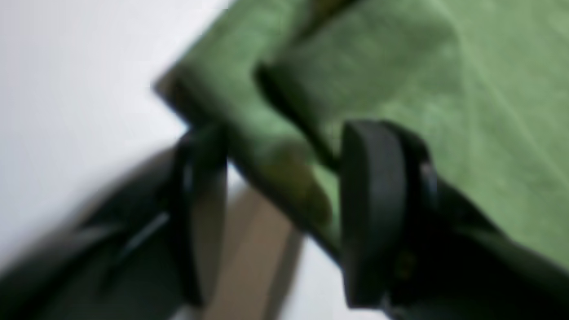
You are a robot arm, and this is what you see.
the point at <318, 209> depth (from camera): 14.0 centimeters
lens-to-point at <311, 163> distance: 13.5 centimeters
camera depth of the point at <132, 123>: 12.8 centimeters
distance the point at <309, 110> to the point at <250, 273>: 5.3 centimeters
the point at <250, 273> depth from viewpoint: 13.6 centimeters
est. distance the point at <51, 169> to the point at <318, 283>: 8.7 centimeters
